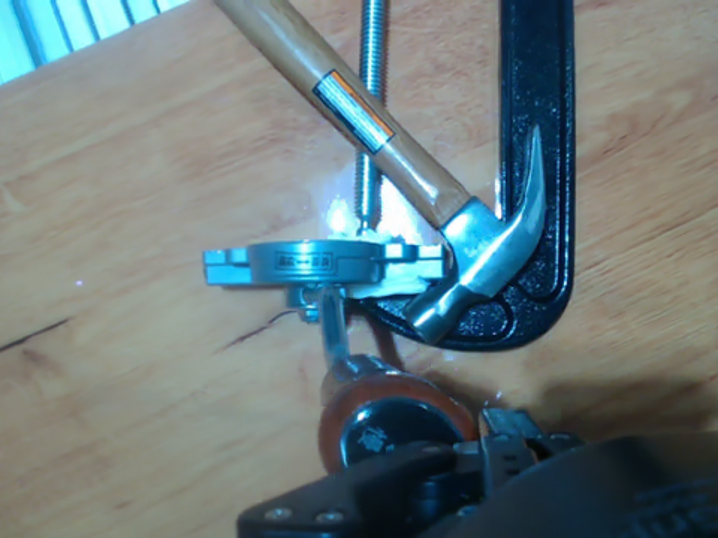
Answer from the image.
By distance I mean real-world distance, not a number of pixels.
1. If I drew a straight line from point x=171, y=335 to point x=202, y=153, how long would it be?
4.9 in
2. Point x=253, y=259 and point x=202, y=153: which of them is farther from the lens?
Point x=202, y=153
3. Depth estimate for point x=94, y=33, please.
18.6 in
